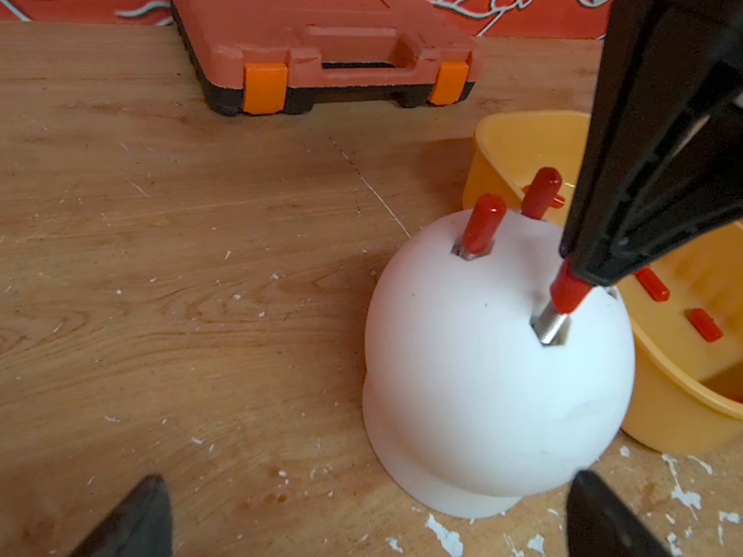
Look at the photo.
Q1. Say whether the arm needs to shift left or right to align with the orange tool case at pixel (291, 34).
A1. left

Q2. How deep is the orange tool case relative to the fingertips, in the gripper's pointing direction?
A2. approximately 38.2 cm

Q3. Gripper vs the orange tool case in the camera picture: move up or move down to point straight at it?
A3. up

